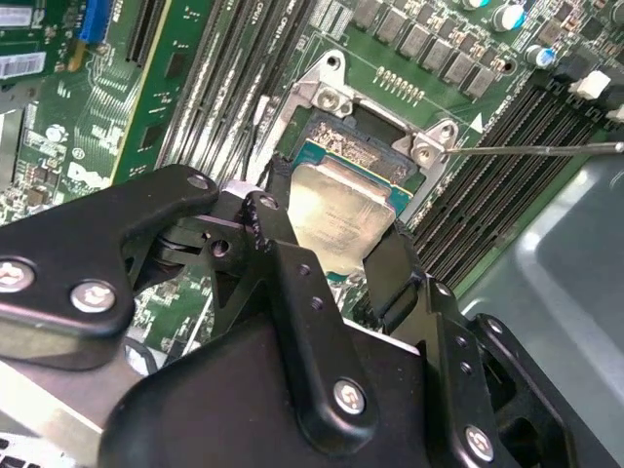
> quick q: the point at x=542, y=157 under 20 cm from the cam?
Yes
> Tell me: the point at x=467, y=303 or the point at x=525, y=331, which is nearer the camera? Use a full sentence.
Between the point at x=467, y=303 and the point at x=525, y=331, the lens is nearest to the point at x=525, y=331.
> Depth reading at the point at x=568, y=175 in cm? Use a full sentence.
The camera sees the point at x=568, y=175 at a depth of 17.2 cm.
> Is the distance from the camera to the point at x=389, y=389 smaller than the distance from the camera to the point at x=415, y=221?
Yes
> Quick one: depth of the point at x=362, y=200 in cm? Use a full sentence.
The point at x=362, y=200 appears at a camera distance of 13.9 cm.
